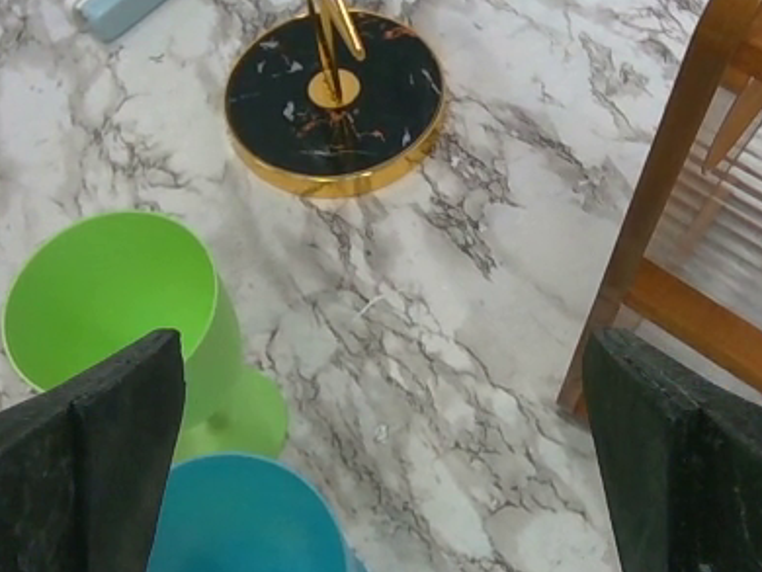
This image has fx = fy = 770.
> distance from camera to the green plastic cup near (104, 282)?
Approx. 13.0 inches.
